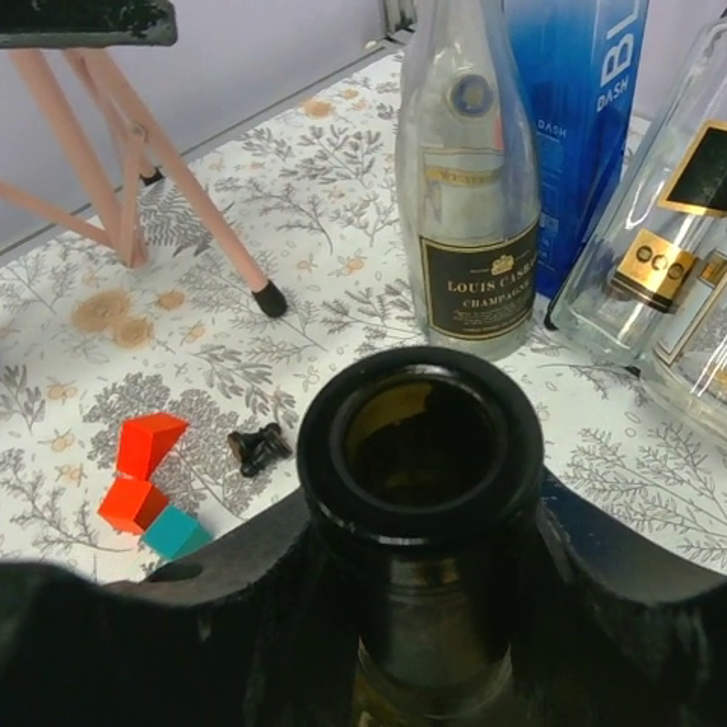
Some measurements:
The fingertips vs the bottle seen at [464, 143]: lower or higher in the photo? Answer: In the photo, the fingertips appear lower than the bottle seen at [464, 143].
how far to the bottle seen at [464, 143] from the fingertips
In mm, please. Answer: It measures 216 mm.
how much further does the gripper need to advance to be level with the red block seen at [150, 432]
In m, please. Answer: Approximately 0.153 m.
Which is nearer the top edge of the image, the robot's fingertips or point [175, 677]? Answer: The robot's fingertips are closer to the top edge than point [175, 677].
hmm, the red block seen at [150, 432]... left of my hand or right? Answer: Confirmed: left.
